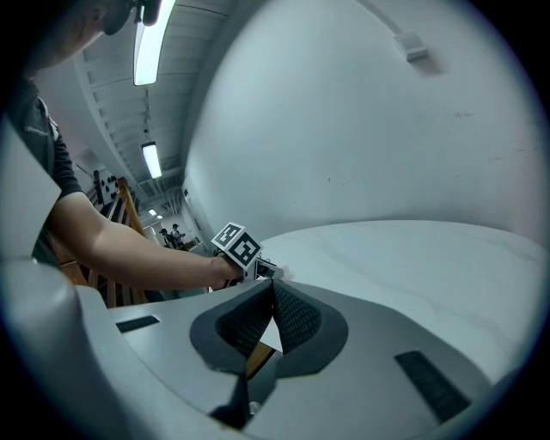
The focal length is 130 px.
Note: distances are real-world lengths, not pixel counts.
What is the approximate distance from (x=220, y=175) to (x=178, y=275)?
4.258 ft

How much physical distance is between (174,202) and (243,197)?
156.12 inches

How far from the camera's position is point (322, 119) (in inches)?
17.75

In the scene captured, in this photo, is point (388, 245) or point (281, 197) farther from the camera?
point (281, 197)

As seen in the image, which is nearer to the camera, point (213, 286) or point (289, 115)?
point (213, 286)

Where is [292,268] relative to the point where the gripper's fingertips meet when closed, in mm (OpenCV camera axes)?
(68, 118, 322)

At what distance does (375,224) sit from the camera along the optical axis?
17.51 inches

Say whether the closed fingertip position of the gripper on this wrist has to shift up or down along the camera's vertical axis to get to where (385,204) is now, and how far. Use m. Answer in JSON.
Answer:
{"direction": "up", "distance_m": 0.109}

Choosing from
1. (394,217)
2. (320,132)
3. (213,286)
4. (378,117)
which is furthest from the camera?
(320,132)

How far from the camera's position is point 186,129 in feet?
5.095

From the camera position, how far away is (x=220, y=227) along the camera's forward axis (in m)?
2.006

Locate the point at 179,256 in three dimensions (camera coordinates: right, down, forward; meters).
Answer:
(-0.186, 0.073, 0.214)

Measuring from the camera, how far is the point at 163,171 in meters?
2.231

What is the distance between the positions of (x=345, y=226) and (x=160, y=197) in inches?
183.47

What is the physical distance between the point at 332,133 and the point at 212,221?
223.1 cm

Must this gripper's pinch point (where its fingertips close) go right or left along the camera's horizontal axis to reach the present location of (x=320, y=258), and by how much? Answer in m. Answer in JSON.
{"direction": "right", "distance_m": 0.161}

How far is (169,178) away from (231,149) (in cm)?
293.1

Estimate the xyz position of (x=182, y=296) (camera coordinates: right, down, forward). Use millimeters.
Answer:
(-1658, 1385, 1839)

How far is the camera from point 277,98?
1.730ft

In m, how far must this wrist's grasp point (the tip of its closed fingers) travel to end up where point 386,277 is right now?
0.307

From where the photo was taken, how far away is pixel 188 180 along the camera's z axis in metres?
2.345

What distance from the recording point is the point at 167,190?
2980 millimetres

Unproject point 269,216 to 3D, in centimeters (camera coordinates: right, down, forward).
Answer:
(-4.3, -2.2, 98.5)

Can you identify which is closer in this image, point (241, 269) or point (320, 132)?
point (241, 269)

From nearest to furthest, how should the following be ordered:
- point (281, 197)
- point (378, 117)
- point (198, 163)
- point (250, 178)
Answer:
point (378, 117) < point (281, 197) < point (250, 178) < point (198, 163)

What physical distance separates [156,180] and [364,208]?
3759mm

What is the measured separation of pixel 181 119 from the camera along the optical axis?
55.39 inches
